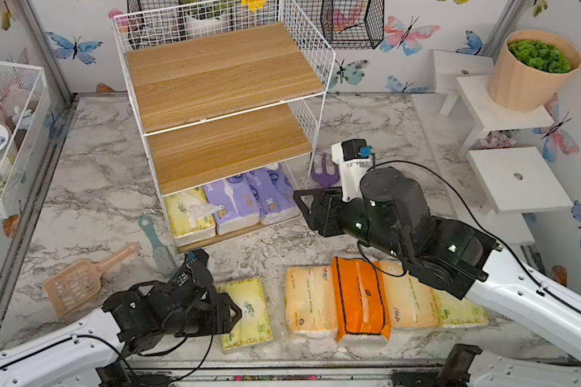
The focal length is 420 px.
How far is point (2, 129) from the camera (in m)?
0.68
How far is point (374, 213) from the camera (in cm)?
53.6
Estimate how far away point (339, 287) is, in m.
0.81
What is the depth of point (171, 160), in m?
0.79
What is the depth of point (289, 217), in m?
0.94
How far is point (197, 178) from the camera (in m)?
0.76
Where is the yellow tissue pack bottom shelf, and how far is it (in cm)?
(190, 212), 90.9 cm
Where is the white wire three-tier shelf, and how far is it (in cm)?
(231, 88), 66.9 cm
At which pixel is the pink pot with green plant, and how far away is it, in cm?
(530, 69), 79.0 cm
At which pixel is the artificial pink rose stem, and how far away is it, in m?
(12, 104), 0.800 m
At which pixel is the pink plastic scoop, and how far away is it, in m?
(80, 284), 0.888 m
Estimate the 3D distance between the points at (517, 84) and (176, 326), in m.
0.77
